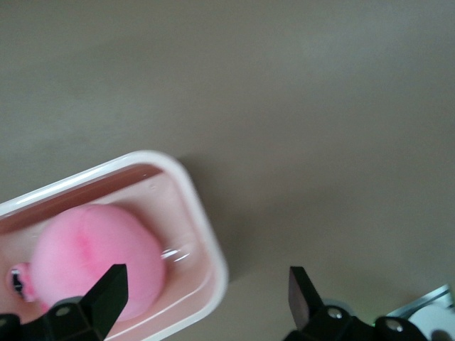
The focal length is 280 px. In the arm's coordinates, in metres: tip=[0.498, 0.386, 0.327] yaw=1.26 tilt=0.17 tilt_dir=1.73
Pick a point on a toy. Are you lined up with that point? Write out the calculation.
Toy: pixel (89, 238)
Where the gripper would land: (195, 209)
Error right in the picture ≈ -0.136 m
Error up in the picture ≈ -0.030 m
Picture right, in the arm's axes = (cos(yaw), sin(yaw)) = (cos(1.26), sin(1.26)) = (0.306, 0.952)
Picture up, in the arm's axes = (-sin(yaw), cos(yaw)) = (-0.952, 0.306)
Move = error right * picture right + error up * picture up = -0.136 * (0.306, 0.952) + (-0.030) * (-0.952, 0.306) = (-0.013, -0.139) m
Target = tip + move = (0.498, 0.386) + (-0.013, -0.139) = (0.485, 0.247) m
Distance to move = sqrt((-0.013)^2 + (-0.139)^2) = 0.140 m
Lined up (within 0.02 m)? 0.140 >= 0.02, so no
